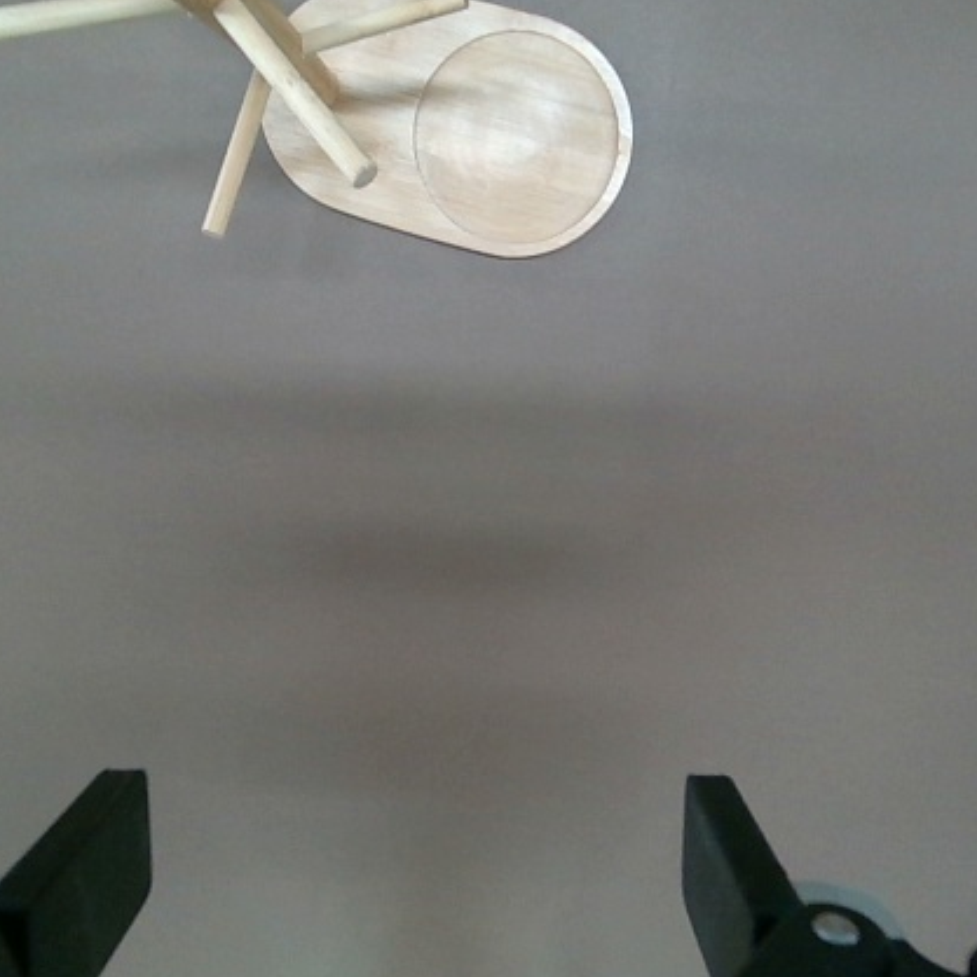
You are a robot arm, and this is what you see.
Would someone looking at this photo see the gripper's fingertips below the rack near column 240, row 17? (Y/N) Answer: Y.
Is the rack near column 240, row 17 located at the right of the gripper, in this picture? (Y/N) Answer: N
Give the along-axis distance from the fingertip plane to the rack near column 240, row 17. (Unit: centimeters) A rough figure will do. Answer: Still 14 centimeters.
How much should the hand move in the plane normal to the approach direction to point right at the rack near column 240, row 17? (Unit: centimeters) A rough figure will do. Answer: You'd move 7 centimeters to the left and 19 centimeters up.
